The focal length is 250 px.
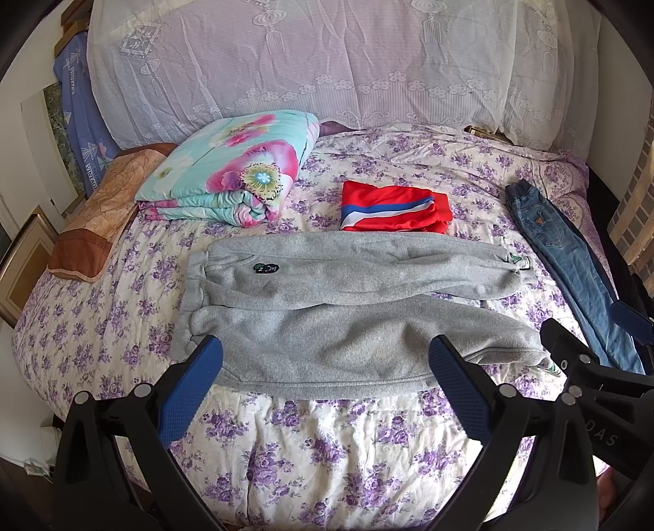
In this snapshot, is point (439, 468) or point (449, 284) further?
point (449, 284)

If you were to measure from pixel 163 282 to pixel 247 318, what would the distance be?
22.2 centimetres

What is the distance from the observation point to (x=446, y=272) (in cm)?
38.2

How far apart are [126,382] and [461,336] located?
0.54 metres

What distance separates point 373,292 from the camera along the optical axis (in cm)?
37.6

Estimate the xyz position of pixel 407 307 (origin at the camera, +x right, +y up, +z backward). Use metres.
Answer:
(0.131, -0.062, -0.384)

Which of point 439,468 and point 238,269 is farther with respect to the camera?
point 238,269

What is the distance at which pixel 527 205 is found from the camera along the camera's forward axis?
510mm

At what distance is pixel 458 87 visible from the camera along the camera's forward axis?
19.05 inches

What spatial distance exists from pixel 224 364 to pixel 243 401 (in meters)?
0.06

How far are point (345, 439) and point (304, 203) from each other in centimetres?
48.3

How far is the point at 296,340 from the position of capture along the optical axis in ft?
1.21

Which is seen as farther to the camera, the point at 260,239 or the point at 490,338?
the point at 260,239

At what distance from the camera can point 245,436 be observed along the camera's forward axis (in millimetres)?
268

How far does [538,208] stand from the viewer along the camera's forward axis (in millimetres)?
498

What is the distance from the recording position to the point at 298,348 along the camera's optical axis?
0.36 meters

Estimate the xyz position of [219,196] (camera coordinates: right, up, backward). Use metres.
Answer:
(-0.229, 0.156, -0.496)

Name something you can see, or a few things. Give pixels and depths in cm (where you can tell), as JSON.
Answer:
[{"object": "brown pillow", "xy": [94, 213]}, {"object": "purple-flowered bedspread", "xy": [327, 449], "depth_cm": 26.2}, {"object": "folded floral quilt", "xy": [229, 184], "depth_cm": 46.5}]
